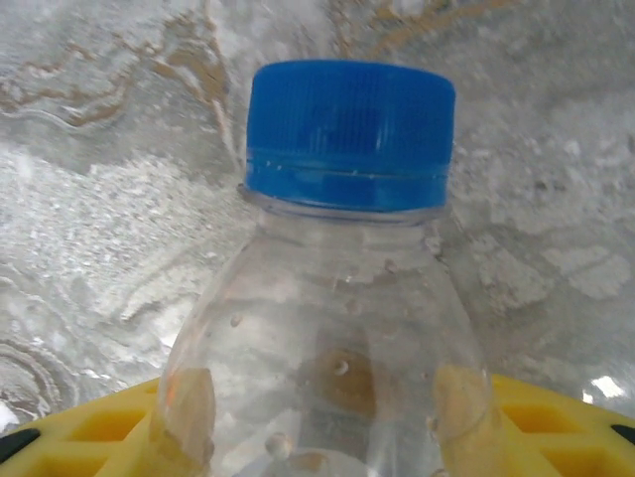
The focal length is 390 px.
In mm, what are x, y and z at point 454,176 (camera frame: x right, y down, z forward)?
(33, -15, 95)

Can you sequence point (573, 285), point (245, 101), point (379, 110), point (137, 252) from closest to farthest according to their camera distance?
point (379, 110) < point (573, 285) < point (245, 101) < point (137, 252)

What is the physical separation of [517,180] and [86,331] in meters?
0.164

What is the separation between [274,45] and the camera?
10.7 cm

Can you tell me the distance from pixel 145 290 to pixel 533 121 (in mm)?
132

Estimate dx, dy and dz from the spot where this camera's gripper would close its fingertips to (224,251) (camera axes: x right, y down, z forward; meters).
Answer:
(-0.031, -0.031, 0.031)

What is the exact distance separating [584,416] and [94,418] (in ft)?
0.283

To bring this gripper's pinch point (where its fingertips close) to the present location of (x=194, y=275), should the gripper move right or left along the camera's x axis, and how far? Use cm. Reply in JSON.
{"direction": "left", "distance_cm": 4.3}

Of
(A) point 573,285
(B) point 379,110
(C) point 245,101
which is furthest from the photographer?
(C) point 245,101

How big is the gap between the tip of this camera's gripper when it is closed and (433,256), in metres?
0.042

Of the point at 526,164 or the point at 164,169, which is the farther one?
the point at 164,169

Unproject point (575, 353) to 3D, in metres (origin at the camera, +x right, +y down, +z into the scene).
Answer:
(0.061, 0.027, 0.090)

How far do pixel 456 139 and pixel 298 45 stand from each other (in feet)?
0.163

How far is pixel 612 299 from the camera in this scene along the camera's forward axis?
8.6 centimetres

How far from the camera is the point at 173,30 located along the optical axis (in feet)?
0.390

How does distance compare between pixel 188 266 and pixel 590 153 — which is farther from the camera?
pixel 188 266

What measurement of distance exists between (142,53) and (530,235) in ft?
0.416

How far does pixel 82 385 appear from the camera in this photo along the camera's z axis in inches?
6.40

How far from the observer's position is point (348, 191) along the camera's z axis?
0.073 metres

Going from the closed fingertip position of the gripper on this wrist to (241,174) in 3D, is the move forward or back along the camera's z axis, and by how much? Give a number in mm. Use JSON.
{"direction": "forward", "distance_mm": 24}

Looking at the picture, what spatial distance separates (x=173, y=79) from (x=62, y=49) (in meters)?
0.052

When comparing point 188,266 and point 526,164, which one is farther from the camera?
point 188,266

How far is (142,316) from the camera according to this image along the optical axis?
143 mm

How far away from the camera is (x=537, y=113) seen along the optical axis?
3.39 inches

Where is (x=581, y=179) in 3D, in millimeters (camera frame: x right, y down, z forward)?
(58, -13, 85)

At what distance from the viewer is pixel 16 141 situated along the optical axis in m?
0.155

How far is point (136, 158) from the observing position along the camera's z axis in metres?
0.132
